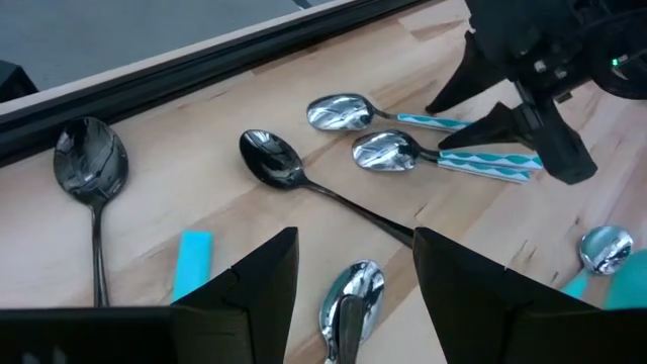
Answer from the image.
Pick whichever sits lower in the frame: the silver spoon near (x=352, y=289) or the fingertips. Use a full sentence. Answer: The silver spoon near (x=352, y=289) is lower in the frame.
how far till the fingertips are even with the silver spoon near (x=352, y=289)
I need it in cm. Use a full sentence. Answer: For the fingertips to be even with the silver spoon near (x=352, y=289), the arm must advance 7.7 centimeters.
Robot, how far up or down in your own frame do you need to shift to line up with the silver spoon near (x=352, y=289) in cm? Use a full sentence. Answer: In the gripper's own frame, the silver spoon near (x=352, y=289)'s up/down displacement from the approach line is 7.9 centimeters down.
